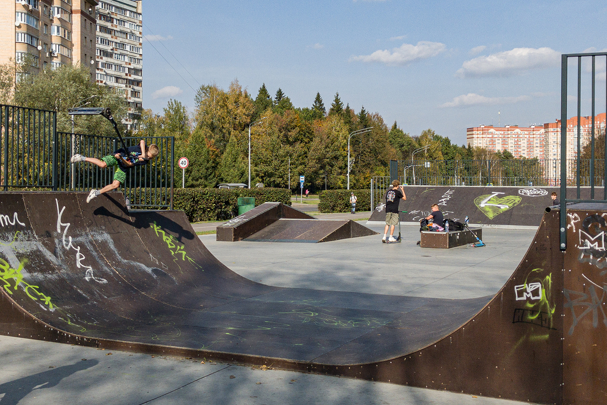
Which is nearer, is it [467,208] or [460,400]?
[460,400]

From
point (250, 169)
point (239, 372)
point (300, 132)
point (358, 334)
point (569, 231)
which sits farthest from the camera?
point (300, 132)

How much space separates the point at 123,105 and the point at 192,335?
41145mm

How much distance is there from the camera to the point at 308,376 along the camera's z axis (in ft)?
17.6

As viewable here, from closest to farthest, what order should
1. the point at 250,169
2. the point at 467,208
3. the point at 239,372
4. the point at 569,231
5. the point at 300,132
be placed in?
1. the point at 569,231
2. the point at 239,372
3. the point at 467,208
4. the point at 250,169
5. the point at 300,132

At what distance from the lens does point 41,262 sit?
25.1 feet

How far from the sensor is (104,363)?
572 centimetres

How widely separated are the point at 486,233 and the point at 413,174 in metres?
11.8

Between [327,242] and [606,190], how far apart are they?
13766mm

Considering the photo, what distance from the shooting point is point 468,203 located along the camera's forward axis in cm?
2889

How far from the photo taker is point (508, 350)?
484cm

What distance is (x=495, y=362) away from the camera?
4.89 metres

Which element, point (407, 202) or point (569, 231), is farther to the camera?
point (407, 202)

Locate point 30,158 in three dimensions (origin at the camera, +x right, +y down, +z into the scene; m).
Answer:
(-4.39, -0.72, 9.57)

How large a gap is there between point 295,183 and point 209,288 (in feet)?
197

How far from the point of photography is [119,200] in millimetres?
9702

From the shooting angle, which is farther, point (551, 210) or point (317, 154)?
point (317, 154)

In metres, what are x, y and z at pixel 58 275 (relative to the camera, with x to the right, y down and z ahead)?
(-3.14, 0.94, 7.72)

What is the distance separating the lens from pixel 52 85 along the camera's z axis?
136ft

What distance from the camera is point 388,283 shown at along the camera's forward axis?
34.1 ft

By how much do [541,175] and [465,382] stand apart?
28744 mm

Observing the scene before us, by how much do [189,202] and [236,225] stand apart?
11.2 metres

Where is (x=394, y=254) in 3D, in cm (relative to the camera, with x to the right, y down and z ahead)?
(225, 129, 1503)
